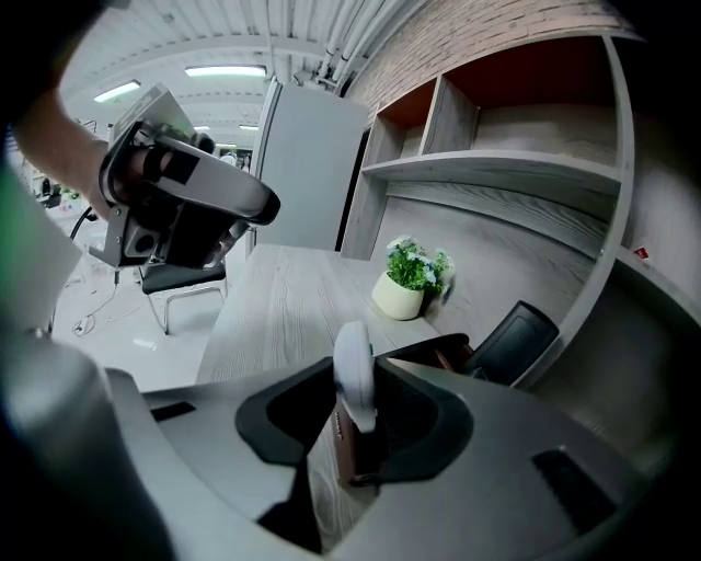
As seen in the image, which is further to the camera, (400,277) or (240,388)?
(400,277)

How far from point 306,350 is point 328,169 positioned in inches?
35.71

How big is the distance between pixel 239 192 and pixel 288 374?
10.6cm

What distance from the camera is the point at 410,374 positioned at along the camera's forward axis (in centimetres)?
8.0

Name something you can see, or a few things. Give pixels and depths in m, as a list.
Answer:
- white remote control (353, 371): 0.090 m

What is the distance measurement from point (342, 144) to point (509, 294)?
0.987m

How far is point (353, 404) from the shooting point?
88 millimetres

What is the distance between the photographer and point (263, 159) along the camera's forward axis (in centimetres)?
67.7

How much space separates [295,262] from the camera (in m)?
0.517

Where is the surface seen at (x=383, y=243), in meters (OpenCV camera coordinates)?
(0.108, -0.132, 0.612)

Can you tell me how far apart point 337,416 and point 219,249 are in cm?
19.7

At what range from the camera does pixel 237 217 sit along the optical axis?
9.0 centimetres

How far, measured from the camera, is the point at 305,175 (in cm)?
78.5

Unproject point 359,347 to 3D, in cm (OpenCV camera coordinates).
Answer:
(0.3, 4.3, 9.9)

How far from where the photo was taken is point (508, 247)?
8.96 inches

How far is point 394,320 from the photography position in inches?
14.54

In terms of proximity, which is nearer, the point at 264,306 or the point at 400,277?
the point at 264,306

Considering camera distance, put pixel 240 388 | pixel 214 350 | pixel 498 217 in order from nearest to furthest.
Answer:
pixel 240 388 < pixel 214 350 < pixel 498 217
